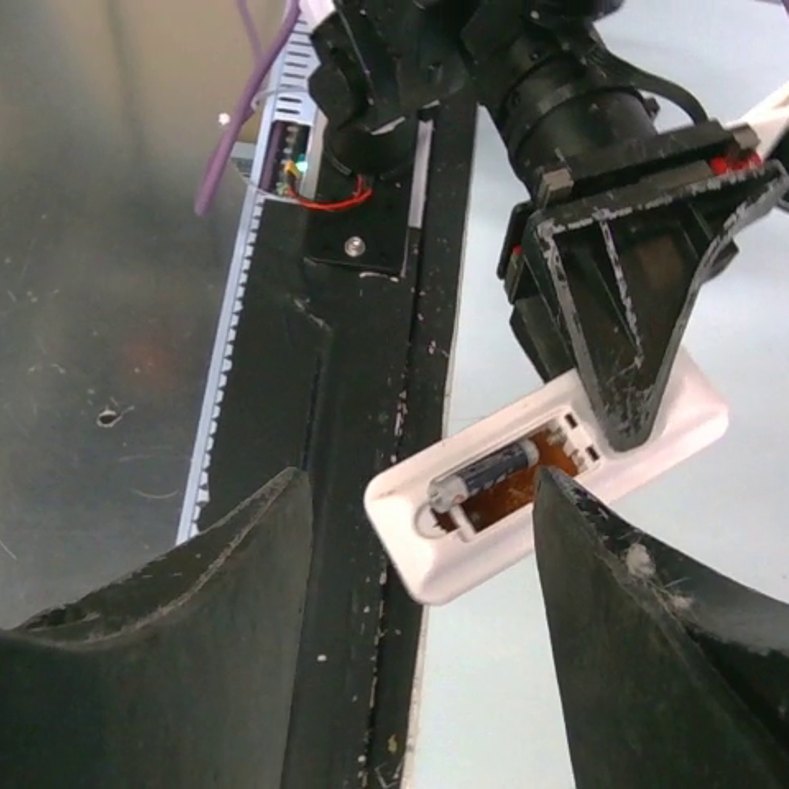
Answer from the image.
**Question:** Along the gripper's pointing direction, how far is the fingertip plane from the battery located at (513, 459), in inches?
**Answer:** approx. 2.2 in

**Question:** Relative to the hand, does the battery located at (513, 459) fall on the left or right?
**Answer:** right

